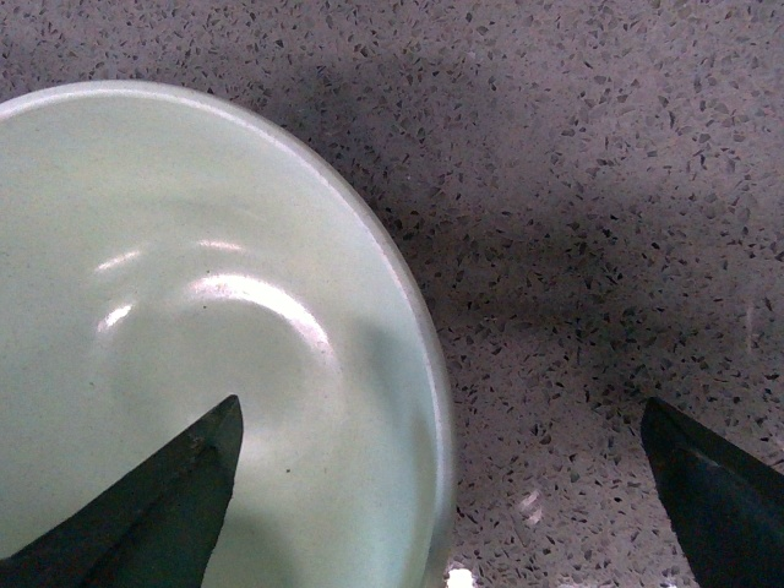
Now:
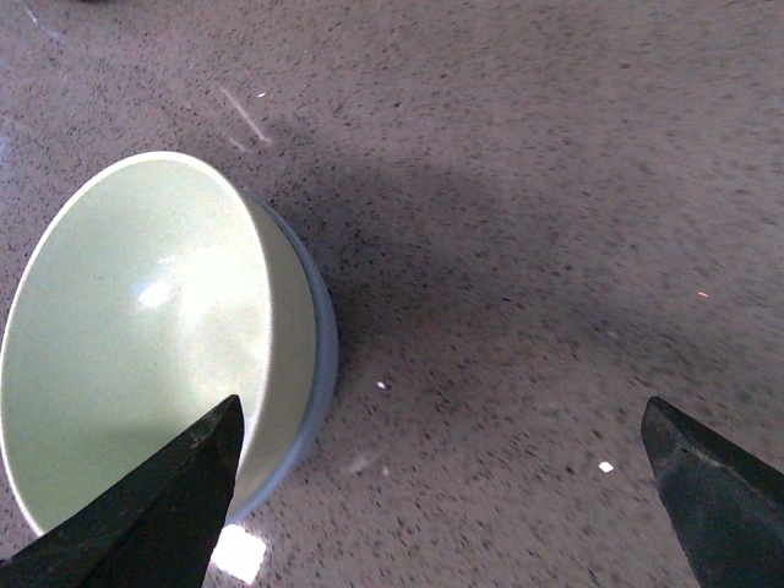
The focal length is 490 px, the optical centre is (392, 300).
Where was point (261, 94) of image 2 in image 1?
out of view
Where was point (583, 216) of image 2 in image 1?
[213, 20]
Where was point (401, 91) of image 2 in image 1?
out of view
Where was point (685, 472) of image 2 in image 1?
on the gripper
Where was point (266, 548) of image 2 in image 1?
out of view
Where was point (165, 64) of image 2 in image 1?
out of view
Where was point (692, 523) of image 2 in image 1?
on the gripper
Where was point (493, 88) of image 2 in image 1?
out of view
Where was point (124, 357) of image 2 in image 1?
out of view
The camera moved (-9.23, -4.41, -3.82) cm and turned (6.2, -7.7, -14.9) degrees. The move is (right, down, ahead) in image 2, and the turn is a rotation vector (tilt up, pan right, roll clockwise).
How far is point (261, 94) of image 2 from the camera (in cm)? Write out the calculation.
Same point in image 1: out of view, so can't triangulate
Depth ~ 26.2 cm
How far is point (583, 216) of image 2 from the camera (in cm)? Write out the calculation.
Same point in image 1: (213, 20)
Lens distortion: small
Corrected for the turn = (213, 20) rotated by (-6.2, 7.7, 14.9) degrees = (355, 68)
Disparity in x = 355 - 583 = -228 px
Pixels from centre = 355 - 392 = -37 px
Depth = (focal length * move right - pixels from centre * move ahead) / disparity = (490 * (-9.23) - (-37) * (-3.82)) / (-228) = (-4522.7 - 141.34) / (-228) = -4664.04 / (-228) = 20.5 cm
